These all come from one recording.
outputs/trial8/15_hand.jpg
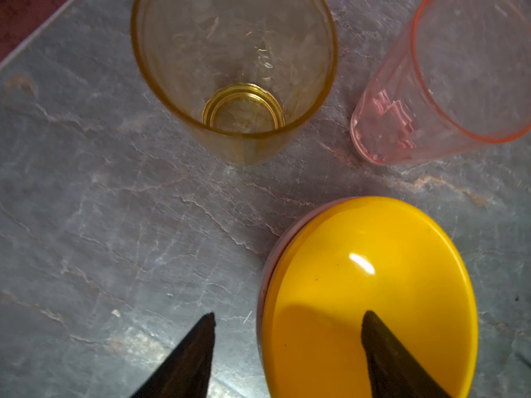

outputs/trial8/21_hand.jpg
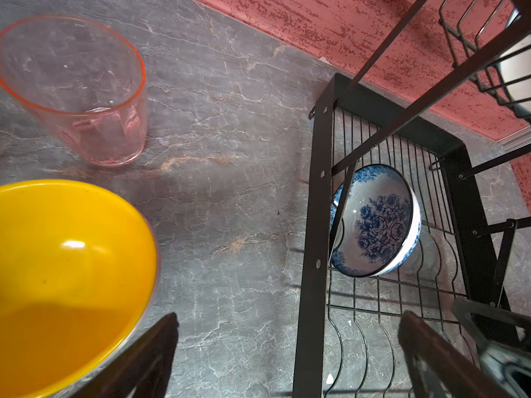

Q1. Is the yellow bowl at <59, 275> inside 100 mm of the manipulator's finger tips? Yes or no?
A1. No.

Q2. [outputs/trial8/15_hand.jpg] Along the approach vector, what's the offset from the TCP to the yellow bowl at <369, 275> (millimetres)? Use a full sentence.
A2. Along the gripper's pointing direction, the yellow bowl at <369, 275> lies ahead of the fingertips by 52 mm.

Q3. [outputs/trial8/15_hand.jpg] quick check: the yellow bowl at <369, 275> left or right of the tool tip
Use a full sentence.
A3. To grasp the yellow bowl at <369, 275>, the jaws have to slide right.

